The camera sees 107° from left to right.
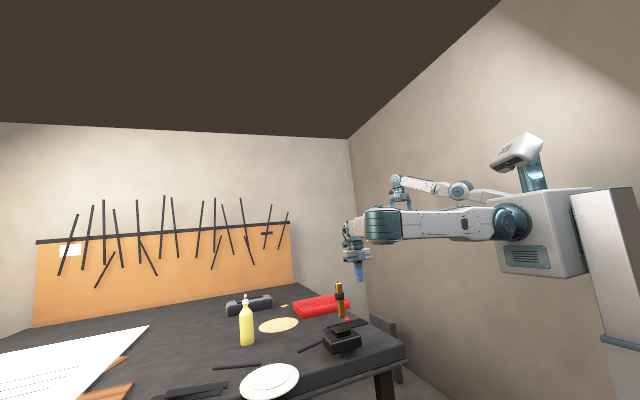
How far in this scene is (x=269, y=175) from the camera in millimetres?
2637

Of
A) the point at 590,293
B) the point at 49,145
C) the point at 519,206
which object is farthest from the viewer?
the point at 49,145

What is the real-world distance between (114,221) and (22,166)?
2.748 feet

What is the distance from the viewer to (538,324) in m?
1.226

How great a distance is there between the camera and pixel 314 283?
260.4 cm

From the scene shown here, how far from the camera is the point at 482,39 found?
1.424m

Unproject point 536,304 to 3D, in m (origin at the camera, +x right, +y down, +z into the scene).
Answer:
(1.111, 0.536, 1.230)

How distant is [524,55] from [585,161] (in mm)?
614

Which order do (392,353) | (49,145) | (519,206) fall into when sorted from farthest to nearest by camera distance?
(49,145), (392,353), (519,206)

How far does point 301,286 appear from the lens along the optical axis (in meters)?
2.224

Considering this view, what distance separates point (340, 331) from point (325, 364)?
11.7 centimetres

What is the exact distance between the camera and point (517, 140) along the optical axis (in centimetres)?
86.0

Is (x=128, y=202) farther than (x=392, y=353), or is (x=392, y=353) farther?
(x=128, y=202)

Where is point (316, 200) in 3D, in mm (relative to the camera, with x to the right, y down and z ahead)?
(-41, 6, 2777)

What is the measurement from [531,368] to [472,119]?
4.668 feet

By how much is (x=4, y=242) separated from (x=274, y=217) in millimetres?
2071

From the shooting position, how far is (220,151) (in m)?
2.502

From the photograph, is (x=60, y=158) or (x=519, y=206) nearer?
(x=519, y=206)

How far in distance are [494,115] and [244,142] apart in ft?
7.225

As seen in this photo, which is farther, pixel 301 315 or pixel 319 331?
pixel 301 315

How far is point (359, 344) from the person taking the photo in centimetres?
89.2

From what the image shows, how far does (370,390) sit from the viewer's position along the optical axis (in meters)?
1.944

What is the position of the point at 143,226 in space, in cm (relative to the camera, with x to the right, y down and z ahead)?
(-159.1, 23.9, 216.0)
